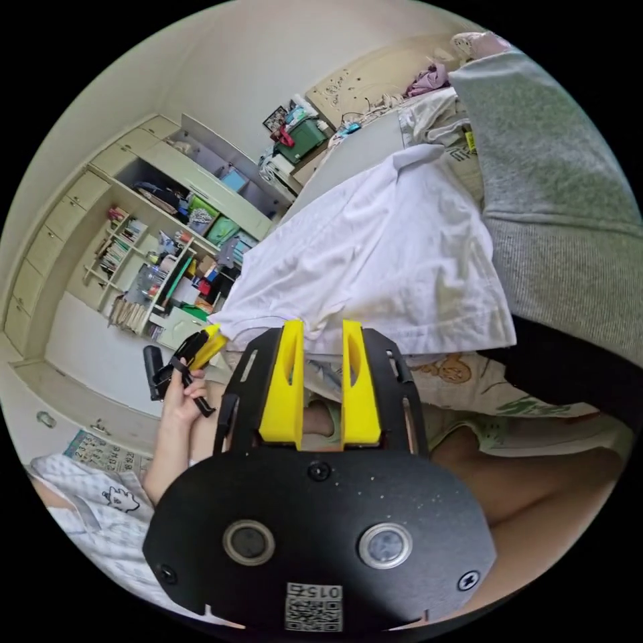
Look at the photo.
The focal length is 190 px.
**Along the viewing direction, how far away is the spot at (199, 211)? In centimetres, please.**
194.6 centimetres

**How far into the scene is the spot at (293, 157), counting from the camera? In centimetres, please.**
174.7 centimetres

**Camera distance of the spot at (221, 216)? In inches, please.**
85.6 inches

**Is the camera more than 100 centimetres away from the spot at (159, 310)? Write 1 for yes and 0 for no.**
1

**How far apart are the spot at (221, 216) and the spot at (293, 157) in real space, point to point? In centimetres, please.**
124.3 centimetres

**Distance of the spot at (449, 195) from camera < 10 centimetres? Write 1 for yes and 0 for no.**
0

